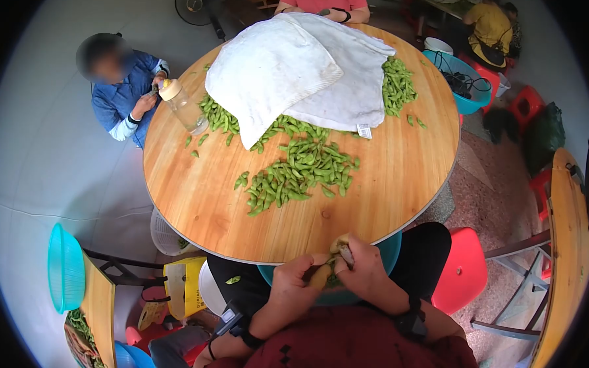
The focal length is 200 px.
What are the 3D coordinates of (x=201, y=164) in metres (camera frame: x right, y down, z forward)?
(-0.250, -0.054, 0.503)

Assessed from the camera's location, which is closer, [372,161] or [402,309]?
[402,309]

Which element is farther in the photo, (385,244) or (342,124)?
(385,244)

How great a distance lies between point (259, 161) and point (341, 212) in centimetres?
22.1

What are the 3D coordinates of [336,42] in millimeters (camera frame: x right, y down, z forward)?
(101, -337, 388)

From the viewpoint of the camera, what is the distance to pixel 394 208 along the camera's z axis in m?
0.372

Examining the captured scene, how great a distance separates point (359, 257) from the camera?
26.5cm

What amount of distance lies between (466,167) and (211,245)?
63.36 inches

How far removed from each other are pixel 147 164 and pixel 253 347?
0.635 metres

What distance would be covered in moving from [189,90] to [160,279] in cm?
84.6

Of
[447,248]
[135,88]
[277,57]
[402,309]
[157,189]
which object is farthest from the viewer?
[135,88]

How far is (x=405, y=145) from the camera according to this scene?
0.424m

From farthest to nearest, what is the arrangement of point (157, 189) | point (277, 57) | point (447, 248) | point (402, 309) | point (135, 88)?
point (135, 88), point (157, 189), point (447, 248), point (277, 57), point (402, 309)

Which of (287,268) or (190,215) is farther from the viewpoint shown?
(190,215)

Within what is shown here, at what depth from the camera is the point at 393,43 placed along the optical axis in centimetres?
63.2

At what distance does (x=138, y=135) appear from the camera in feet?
2.726

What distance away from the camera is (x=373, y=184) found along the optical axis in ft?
1.317

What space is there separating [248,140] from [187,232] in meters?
0.269

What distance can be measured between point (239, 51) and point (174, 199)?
0.414m

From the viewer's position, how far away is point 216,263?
1.705 ft

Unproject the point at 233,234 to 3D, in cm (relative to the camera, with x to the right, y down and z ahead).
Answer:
(-12.8, 10.7, 40.7)

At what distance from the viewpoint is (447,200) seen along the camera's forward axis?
3.369ft

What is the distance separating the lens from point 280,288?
25.4 cm
